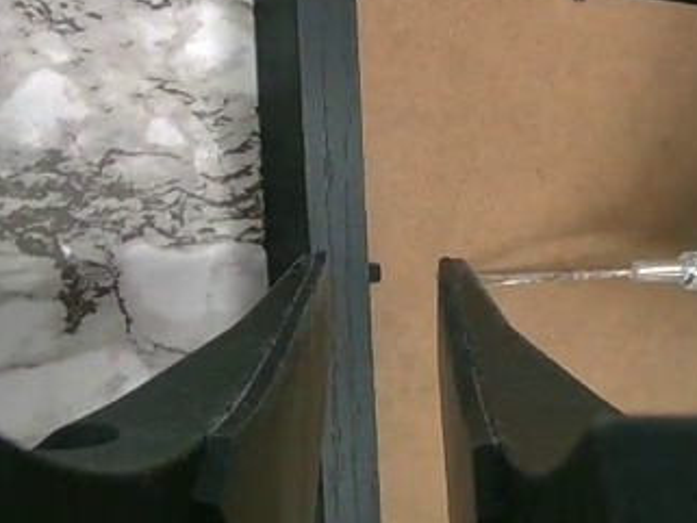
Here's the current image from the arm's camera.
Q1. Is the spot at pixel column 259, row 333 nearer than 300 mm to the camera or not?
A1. Yes

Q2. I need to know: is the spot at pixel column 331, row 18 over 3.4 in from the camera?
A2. Yes

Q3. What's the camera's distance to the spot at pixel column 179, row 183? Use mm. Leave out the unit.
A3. 165

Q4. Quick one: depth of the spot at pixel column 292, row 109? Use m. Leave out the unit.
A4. 0.165

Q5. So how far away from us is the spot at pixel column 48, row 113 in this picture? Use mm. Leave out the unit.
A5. 148

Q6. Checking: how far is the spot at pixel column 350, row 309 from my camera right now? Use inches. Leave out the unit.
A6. 6.9

